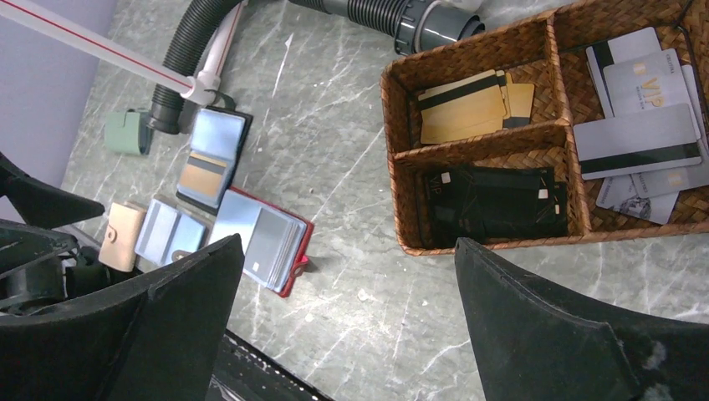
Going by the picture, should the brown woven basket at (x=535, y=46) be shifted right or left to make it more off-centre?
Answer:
Right
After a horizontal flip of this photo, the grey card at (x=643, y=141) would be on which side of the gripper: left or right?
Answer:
Left
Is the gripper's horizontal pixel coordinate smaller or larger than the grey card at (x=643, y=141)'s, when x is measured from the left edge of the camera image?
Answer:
Smaller
